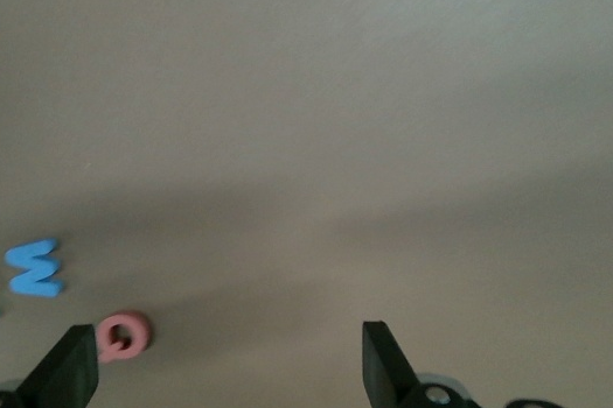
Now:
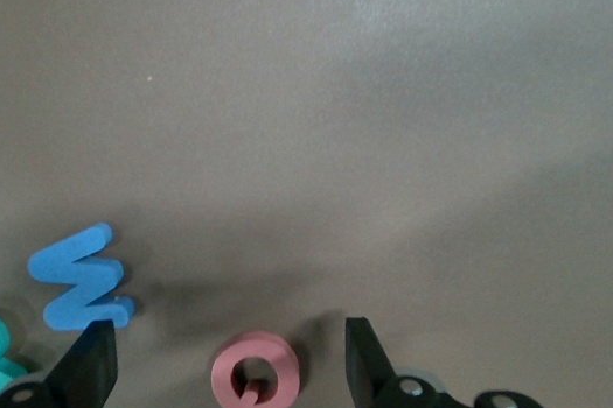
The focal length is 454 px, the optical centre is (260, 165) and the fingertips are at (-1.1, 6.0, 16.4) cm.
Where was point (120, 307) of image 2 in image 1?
[55, 285]
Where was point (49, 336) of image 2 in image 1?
[12, 294]
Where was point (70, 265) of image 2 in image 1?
[28, 258]
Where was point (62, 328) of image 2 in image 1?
[20, 291]
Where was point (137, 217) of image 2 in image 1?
[72, 235]
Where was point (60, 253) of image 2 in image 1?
[23, 251]
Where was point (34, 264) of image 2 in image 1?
[8, 255]
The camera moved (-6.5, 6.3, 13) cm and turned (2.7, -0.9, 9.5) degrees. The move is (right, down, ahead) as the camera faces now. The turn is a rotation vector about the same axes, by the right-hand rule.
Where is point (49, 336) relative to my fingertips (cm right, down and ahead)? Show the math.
Same point in image 1: (12, 294)
Lens distortion: small, but the point shifts too little to triangulate reliably
Depth by eye ≈ 17.6 cm
Right of the camera = (x - centre x) × depth / focal length = (49 - 260) × 17.6 / 454 = -8.2 cm
Down from the camera = (y - centre y) × depth / focal length = (336 - 165) × 17.6 / 454 = 6.6 cm
Offset = (right, down, depth) - fingertips = (-8.2, 6.6, 17.6) - (-1.1, 6.0, 16.4) = (-7.1, 0.6, 1.2) cm
Between the fingers? no
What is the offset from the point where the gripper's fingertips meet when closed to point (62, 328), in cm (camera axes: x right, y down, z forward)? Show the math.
Same point in image 1: (20, 291)
Lens distortion: small, but the point shifts too little to triangulate reliably
Depth by eye ≈ 16.6 cm
Right of the camera = (x - centre x) × depth / focal length = (62 - 260) × 16.6 / 454 = -7.2 cm
Down from the camera = (y - centre y) × depth / focal length = (328 - 165) × 16.6 / 454 = 6.0 cm
Offset = (right, down, depth) - fingertips = (-7.2, 6.0, 16.6) - (-1.1, 6.0, 16.4) = (-6.1, 0.0, 0.2) cm
Between the fingers? no
